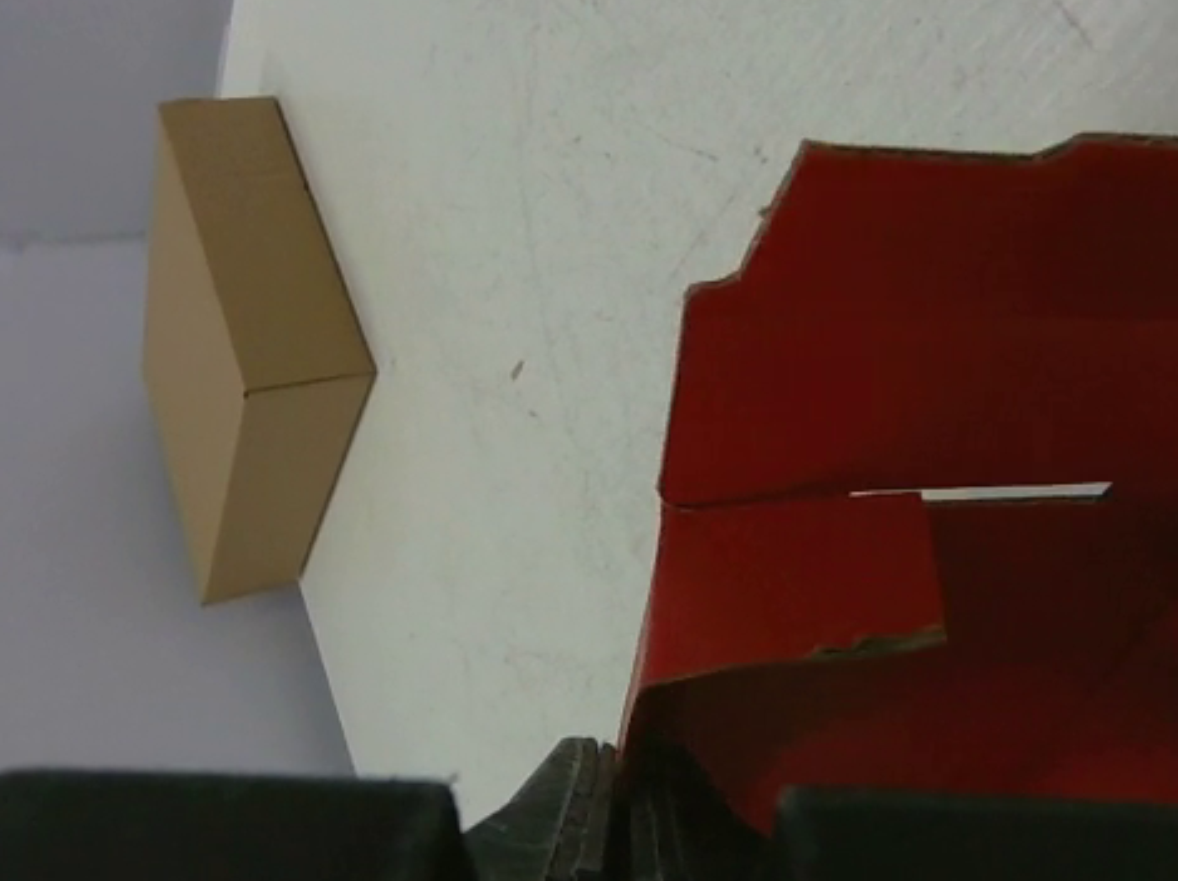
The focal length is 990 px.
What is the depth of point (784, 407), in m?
0.10
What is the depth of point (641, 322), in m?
0.28
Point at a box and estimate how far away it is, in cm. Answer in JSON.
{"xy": [259, 367], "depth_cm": 44.3}
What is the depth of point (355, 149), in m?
0.45
